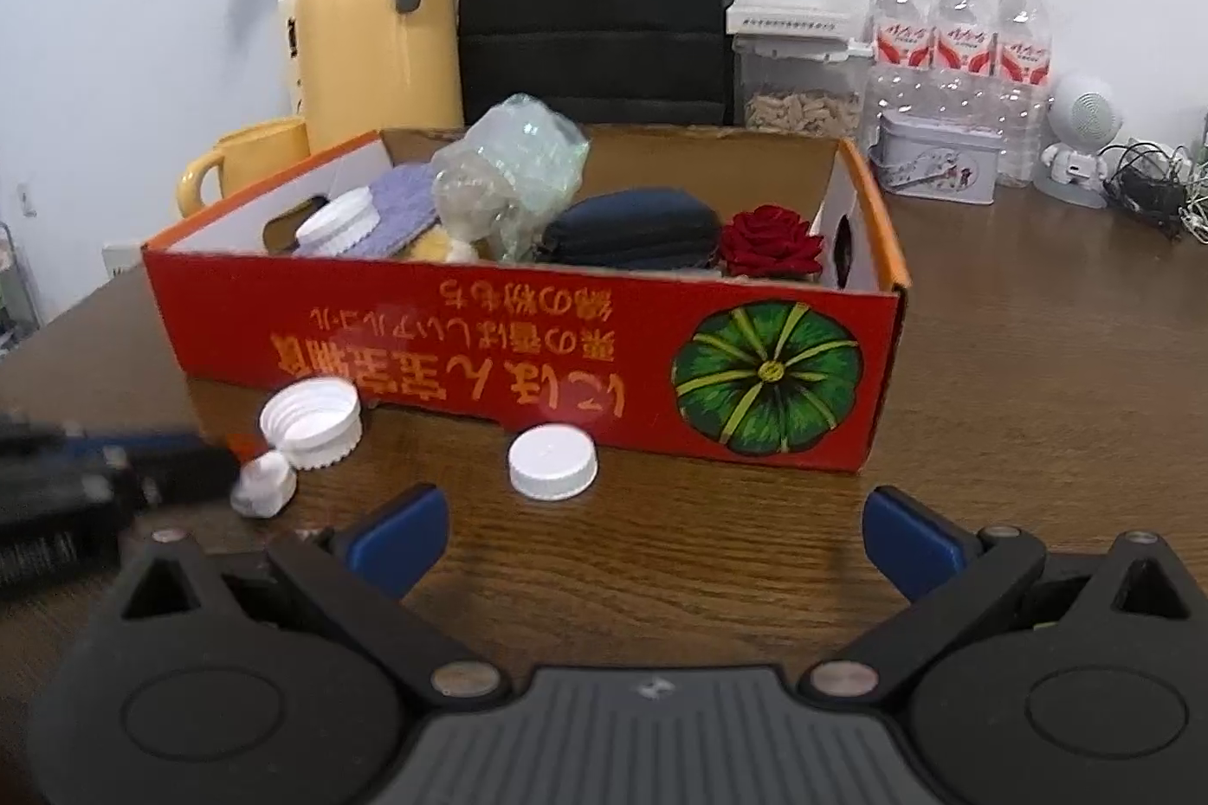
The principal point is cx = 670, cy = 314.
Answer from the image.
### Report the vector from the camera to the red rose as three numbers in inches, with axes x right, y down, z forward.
(2.1, -1.9, 12.8)

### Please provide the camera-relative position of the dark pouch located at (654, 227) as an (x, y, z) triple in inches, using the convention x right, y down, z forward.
(-0.1, -1.6, 9.2)

